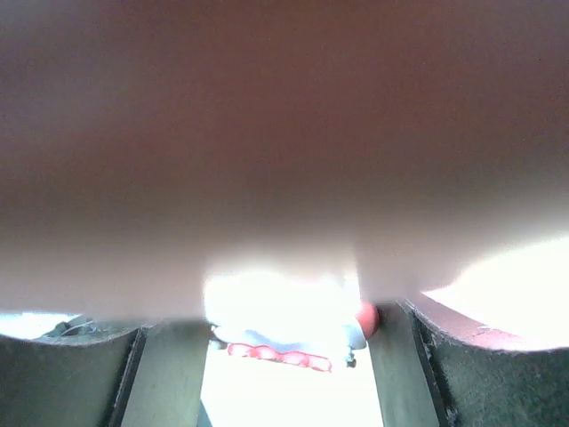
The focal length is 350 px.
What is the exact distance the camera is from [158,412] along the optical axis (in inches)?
2.40

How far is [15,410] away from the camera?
3.1cm

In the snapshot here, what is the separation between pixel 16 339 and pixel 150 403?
31 mm

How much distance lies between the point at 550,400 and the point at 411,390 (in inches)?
1.28

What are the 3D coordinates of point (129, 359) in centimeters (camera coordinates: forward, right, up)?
(4.6, -2.2, -1.9)

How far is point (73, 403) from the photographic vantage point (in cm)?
3.8

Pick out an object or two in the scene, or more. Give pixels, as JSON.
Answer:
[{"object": "white-and-red toy", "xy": [284, 342]}]

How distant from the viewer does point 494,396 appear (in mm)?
37

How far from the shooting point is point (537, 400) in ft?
0.102

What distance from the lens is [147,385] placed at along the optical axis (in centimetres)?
5.6

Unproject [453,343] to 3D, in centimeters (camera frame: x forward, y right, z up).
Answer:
(4.2, 1.9, -1.5)

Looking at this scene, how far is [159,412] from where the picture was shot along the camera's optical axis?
61 mm

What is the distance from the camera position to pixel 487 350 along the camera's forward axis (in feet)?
0.126
